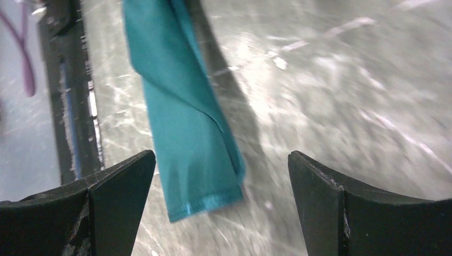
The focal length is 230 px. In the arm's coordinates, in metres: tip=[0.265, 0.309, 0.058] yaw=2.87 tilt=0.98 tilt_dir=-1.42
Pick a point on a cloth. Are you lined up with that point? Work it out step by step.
Cloth: at (200, 160)
Where the gripper would land if lowered straight down: (254, 148)
Error right in the picture ≈ -0.030 m
Error up in the picture ≈ -0.007 m
Picture right, in the arm's axes = (cos(yaw), sin(yaw)) = (cos(2.87), sin(2.87)) = (-0.963, 0.268)
Picture up, in the arm's axes = (-sin(yaw), cos(yaw)) = (-0.268, -0.963)
Move = error right · picture right + error up · picture up = -0.030 · (-0.963, 0.268) + (-0.007) · (-0.268, -0.963) = (0.031, -0.001) m
Goal = tip + move = (0.265, 0.309) + (0.031, -0.001) = (0.296, 0.308) m
Length of the move = √(0.031² + (-0.001)²) = 0.031 m
Lined up (within 0.02 m)? 0.031 ≥ 0.02, so no
